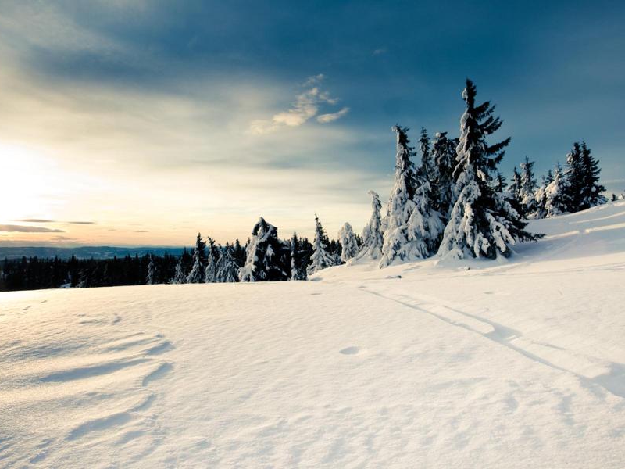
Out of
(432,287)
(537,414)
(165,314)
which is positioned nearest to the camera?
(537,414)

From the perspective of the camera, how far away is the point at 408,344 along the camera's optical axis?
16.2 ft

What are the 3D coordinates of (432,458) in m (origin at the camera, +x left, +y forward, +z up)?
(-0.98, 2.44, -1.84)

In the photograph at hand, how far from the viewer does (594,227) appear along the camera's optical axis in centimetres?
2139

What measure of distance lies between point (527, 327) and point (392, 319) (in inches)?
95.3

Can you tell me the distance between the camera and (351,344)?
5.11 metres

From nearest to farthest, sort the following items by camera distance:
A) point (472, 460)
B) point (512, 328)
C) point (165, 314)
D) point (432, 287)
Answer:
point (472, 460)
point (512, 328)
point (165, 314)
point (432, 287)

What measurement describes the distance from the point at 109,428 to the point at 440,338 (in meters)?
4.74

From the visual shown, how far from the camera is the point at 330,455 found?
2.55 m

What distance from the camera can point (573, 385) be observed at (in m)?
3.37

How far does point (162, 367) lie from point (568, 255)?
68.3 feet

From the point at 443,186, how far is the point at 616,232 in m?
12.6

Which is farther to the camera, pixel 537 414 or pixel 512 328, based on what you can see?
pixel 512 328

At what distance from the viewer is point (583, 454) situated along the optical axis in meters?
2.39

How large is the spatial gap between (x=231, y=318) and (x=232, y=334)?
1.25 metres

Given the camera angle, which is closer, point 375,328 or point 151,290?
point 375,328

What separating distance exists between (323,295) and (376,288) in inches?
99.2

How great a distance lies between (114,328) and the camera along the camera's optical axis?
20.9ft

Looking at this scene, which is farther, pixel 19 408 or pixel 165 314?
pixel 165 314

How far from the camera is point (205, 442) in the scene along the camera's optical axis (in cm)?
275

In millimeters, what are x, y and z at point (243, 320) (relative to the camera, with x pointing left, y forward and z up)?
(1566, 6786, -1969)

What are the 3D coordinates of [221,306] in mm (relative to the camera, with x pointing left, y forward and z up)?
(2553, 8408, -2022)

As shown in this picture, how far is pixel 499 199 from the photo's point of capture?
64.6 feet
